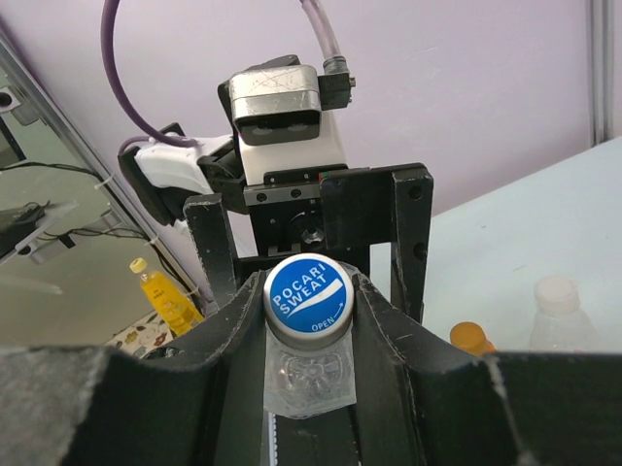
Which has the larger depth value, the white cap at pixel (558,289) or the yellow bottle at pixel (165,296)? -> the yellow bottle
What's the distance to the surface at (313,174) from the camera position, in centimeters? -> roughly 23.6 centimeters
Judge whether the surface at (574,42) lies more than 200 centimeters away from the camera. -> no
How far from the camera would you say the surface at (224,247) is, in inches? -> roughly 8.4 inches
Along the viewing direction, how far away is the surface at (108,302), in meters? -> roughly 0.939 meters
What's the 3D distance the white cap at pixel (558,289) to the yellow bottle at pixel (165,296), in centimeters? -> roughly 70.9 centimeters
